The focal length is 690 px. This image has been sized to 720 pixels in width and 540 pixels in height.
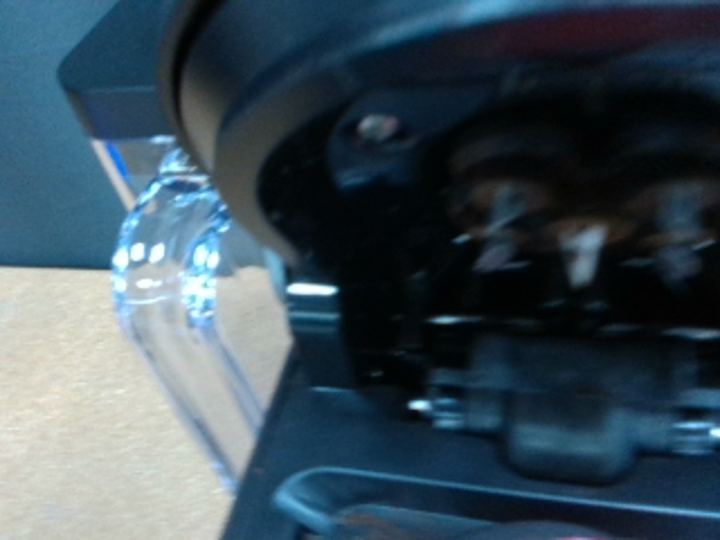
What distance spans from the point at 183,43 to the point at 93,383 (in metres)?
0.498

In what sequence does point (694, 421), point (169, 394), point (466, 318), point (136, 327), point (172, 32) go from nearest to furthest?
1. point (172, 32)
2. point (694, 421)
3. point (466, 318)
4. point (136, 327)
5. point (169, 394)

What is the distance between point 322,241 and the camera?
0.357 feet

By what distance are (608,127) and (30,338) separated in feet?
1.880

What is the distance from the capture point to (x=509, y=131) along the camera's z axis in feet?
0.252

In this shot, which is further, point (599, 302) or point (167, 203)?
point (167, 203)

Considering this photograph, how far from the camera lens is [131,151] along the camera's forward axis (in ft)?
0.635

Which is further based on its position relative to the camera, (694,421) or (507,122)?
(694,421)

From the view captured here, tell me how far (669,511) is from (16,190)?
0.579 m

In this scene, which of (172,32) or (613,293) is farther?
(613,293)

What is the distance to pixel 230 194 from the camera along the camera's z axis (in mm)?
85

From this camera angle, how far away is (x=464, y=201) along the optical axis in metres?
0.087

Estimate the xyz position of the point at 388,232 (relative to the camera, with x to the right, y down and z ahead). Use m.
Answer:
(0.003, -0.006, 0.117)

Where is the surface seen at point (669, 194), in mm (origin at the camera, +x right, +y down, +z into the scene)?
(33, -8, 76)

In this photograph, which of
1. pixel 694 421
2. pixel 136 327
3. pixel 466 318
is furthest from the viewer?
pixel 136 327

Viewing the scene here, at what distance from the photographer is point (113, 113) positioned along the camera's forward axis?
184mm

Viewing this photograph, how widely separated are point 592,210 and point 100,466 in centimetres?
45.6

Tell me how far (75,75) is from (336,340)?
112 millimetres

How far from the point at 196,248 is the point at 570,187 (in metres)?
0.121

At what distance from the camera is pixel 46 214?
587mm

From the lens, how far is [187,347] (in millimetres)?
189

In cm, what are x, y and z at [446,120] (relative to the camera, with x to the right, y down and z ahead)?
(0.9, -1.7, 7.9)

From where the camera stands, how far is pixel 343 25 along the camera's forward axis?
2.09 inches
